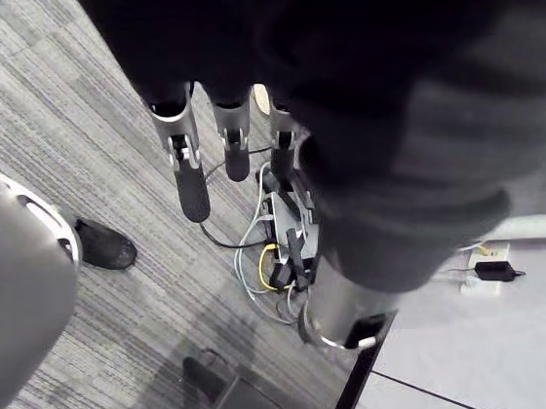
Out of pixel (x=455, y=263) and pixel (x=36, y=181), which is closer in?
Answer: Pixel (x=36, y=181), by the look of it.
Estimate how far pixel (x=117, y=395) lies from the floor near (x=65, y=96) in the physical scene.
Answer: 0.533m
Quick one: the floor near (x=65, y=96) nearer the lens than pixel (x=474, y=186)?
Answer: No.
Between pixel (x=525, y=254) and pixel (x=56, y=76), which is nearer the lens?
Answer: Pixel (x=56, y=76) is closer.
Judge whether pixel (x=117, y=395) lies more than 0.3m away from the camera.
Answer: Yes.
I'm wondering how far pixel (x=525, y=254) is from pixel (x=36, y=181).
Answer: Estimated: 1.026m.
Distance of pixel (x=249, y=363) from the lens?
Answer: 0.623m.
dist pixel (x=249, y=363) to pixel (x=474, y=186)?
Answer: It comes to 0.674m.
